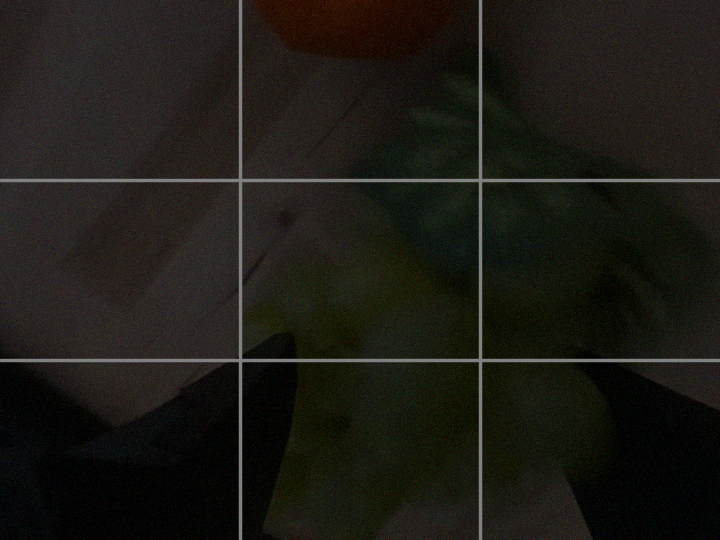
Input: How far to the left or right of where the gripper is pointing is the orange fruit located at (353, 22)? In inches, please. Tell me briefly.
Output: Looks like 0.6 inches to the left.
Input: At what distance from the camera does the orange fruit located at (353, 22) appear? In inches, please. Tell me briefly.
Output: 3.2 inches, roughly.
